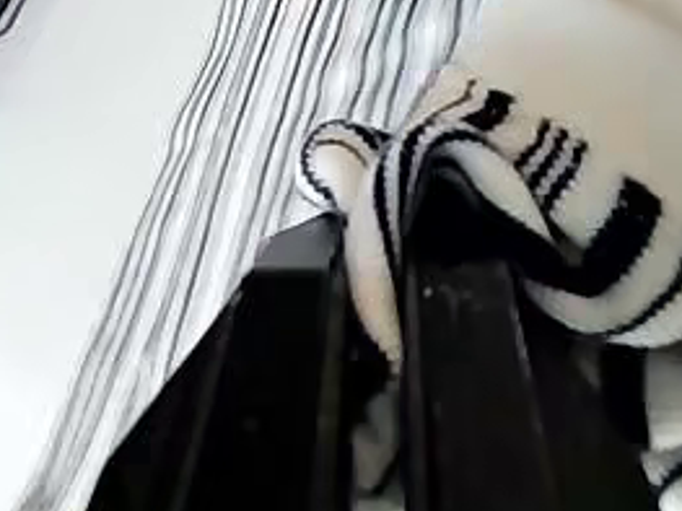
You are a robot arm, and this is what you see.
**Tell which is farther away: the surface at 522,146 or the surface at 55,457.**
the surface at 55,457

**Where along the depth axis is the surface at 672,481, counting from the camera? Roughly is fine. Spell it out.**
eighty-four millimetres

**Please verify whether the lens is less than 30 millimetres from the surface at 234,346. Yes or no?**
no

